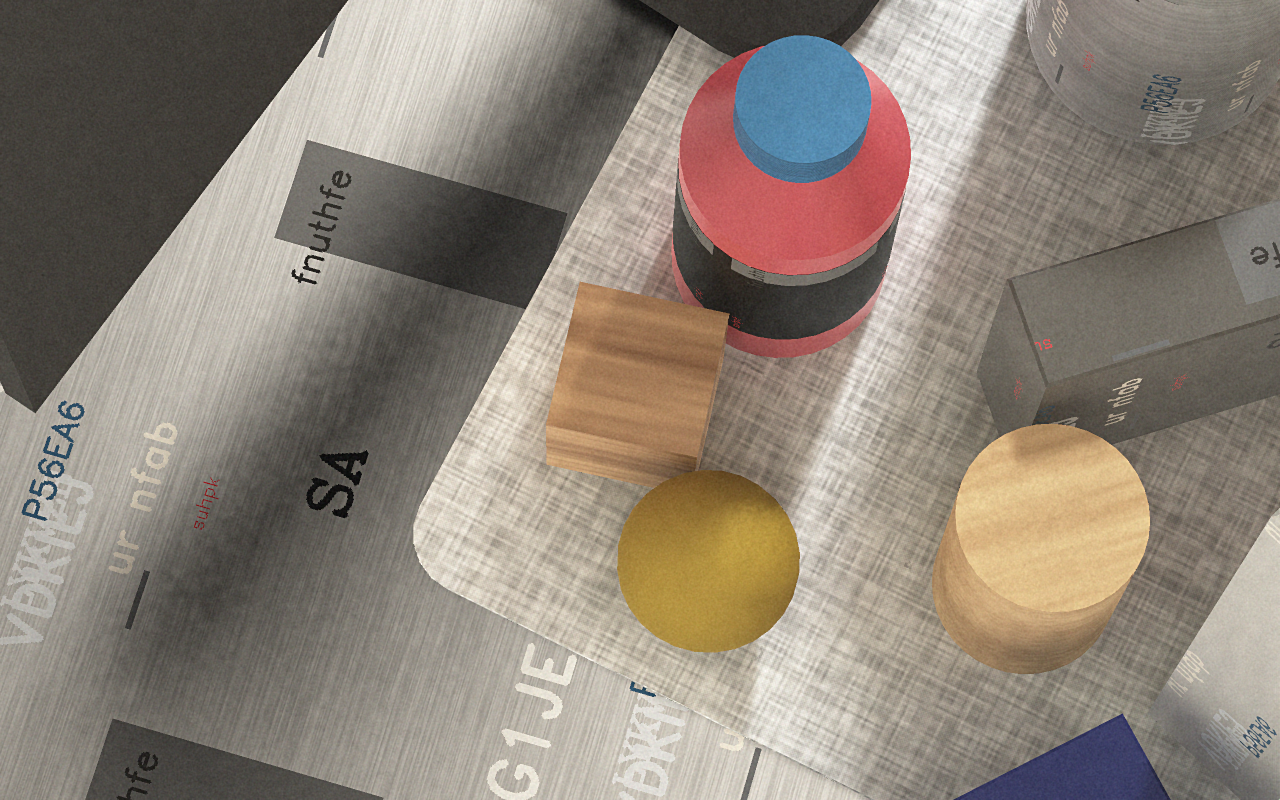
**Question:** Tell me if the cylinder near (1039,548) is beyond 200 centimeters from the camera.
**Answer:** No.

**Question:** Determine whether the block near (635,386) is located at a distance greater than 200 centimeters from the camera.
**Answer:** No.

**Question:** So is the spot at (742,754) further from the camera than 50 centimeters, would you say?
**Answer:** Yes.

**Question:** is the ball near (708,561) closer than 50 centimeters to the camera
**Answer:** No.

**Question:** Distance, the ball near (708,561) to the bottle near (789,195)? (Unit: cm) Digits only.
**Answer:** 8.8

